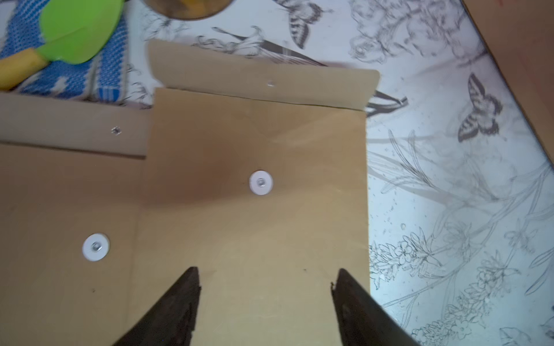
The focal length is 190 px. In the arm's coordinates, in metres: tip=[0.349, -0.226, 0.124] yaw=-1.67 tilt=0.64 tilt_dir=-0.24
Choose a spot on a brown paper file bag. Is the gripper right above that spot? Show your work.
Brown paper file bag: pixel (268, 246)
Going straight down, the gripper lands at: (256, 238)
Offset right in the image ≈ 0.012 m
Offset up in the image ≈ -0.008 m
Image right, in the arm's axes = (cos(yaw), sin(yaw)) = (cos(-1.67), sin(-1.67)) = (-0.099, -0.995)
Image up, in the arm's axes = (-sin(yaw), cos(yaw)) = (0.995, -0.099)
Move = offset right × image right + offset up × image up = 0.012 × (-0.099, -0.995) + (-0.008) × (0.995, -0.099) = (-0.009, -0.011) m
Goal = tip + move = (0.349, -0.226) + (-0.009, -0.011) = (0.340, -0.237) m
Length of the move = √((-0.009)² + (-0.011)²) = 0.014 m
Lined up (within 0.02 m)? 0.014 < 0.02, so yes
